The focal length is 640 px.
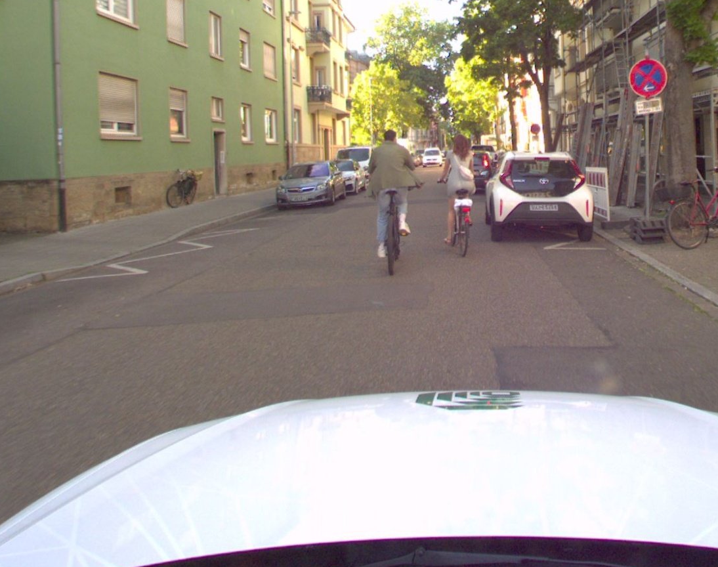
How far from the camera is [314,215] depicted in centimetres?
1752

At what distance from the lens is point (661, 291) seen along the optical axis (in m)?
6.72

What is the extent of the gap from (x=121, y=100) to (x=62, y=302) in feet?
33.6

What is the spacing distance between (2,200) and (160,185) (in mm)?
4893

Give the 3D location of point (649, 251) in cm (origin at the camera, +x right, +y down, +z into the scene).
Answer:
(428, -42, 898)

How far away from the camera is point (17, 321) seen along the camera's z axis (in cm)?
749

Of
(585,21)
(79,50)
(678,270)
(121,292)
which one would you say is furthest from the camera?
(585,21)

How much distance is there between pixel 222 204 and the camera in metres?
21.5

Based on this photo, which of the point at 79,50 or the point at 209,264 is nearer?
the point at 209,264

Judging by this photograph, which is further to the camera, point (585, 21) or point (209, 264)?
point (585, 21)

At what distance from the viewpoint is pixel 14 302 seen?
8.80 metres

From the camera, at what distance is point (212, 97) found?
22.6 metres

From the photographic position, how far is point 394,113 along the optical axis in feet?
210

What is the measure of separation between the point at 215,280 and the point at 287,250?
256cm

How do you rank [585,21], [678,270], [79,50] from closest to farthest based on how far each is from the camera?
[678,270] → [79,50] → [585,21]

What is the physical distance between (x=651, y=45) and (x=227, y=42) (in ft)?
50.4

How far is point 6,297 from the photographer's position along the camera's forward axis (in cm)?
933

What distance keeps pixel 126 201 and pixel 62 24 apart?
15.8ft

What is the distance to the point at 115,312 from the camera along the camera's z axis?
749cm

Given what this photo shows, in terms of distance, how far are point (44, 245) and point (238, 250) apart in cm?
414

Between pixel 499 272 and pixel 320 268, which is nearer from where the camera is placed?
pixel 499 272

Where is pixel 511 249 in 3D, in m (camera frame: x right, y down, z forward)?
(2.38, -0.50, 9.76)

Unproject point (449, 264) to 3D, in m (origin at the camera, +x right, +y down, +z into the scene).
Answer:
(1.27, -0.26, 8.79)
